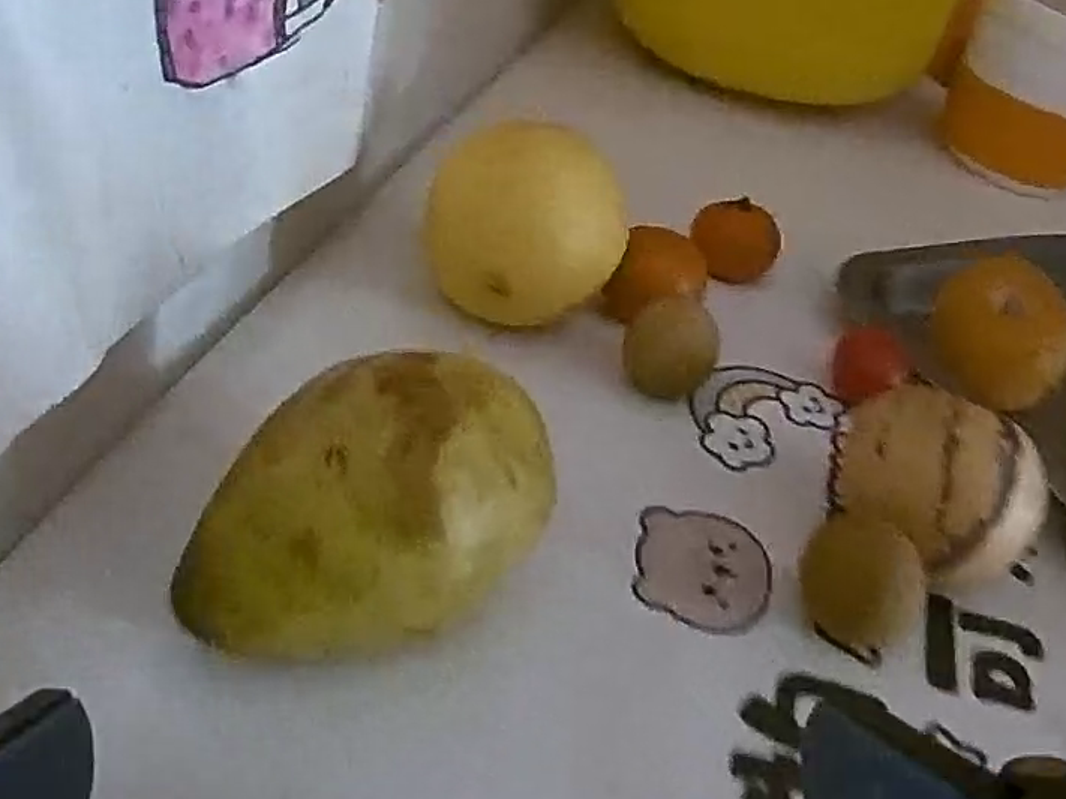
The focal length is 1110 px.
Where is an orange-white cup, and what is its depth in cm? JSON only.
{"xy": [1041, 65], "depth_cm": 44.0}
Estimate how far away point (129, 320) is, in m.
0.204
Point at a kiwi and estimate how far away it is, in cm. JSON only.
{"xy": [675, 342], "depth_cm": 28.2}
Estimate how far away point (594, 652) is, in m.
0.218
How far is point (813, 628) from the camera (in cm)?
23.2
